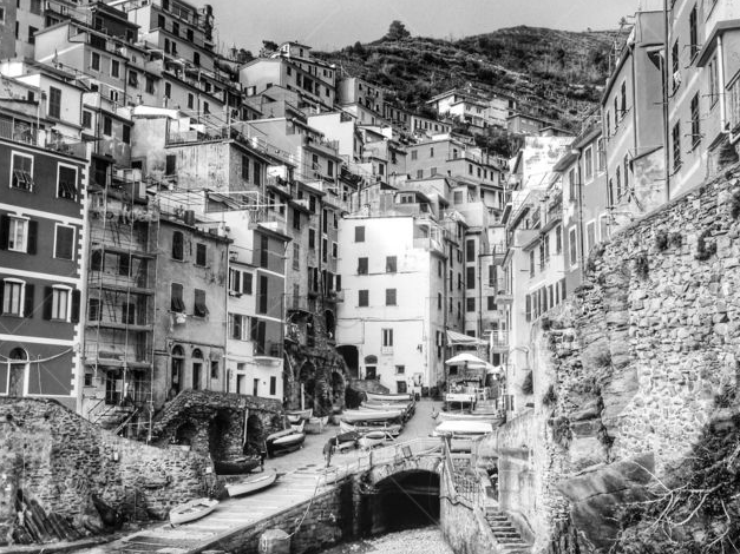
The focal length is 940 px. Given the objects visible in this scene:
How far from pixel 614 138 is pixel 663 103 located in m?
6.53

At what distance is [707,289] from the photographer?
15.8 metres

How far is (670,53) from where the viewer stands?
2913 centimetres

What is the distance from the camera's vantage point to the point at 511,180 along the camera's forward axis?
76.3m

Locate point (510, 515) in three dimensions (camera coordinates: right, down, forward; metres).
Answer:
(5.02, 8.55, 33.79)

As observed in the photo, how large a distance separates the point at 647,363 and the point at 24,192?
3530cm

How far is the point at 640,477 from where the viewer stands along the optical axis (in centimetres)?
1639

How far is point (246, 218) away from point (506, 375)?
19.6 m

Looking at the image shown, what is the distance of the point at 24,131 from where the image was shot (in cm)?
4660

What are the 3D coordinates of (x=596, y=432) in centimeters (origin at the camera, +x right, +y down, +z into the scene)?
(466, 320, 1953)

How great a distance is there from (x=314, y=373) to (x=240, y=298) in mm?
11906

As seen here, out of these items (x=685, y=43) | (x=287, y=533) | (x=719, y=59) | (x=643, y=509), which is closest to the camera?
(x=643, y=509)

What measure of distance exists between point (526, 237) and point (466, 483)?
1753 cm

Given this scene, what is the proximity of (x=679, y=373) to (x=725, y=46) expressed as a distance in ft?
31.8

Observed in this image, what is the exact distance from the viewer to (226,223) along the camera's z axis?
2371 inches

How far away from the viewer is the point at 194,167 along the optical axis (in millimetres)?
66316

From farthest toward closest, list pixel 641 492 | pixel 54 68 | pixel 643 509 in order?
pixel 54 68 → pixel 641 492 → pixel 643 509

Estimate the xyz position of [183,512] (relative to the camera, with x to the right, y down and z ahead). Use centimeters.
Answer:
(-801, 1011, 4014)

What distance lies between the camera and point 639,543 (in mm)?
11401

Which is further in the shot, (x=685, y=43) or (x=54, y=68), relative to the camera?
(x=54, y=68)

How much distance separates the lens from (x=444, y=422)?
1898 inches

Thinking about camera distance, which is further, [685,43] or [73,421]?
[73,421]

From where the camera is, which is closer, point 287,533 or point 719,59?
point 719,59
